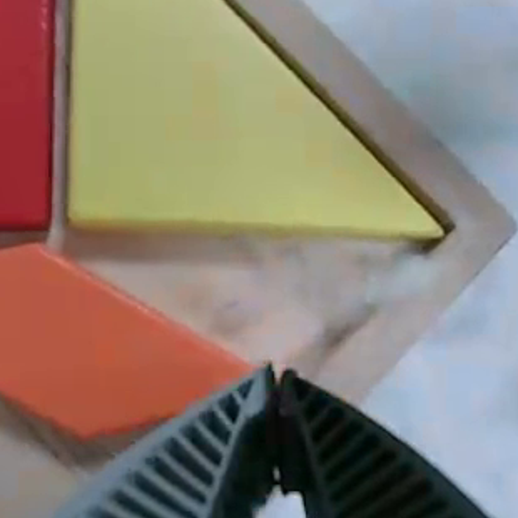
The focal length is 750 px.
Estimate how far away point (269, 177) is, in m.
0.138
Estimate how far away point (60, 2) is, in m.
0.136
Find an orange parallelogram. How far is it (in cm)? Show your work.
Pixel: (37, 335)
Edge pixels: (3, 398), (75, 264)
Span in the image = sqrt((75 - 3)**2 + (398 - 264)**2) = 152 px
Actual span ~ 2.5 cm
Distance from the camera = focal length * actual span / span in the image = 750 * 2.5 / 152 = 12.3 cm
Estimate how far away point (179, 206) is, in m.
0.133
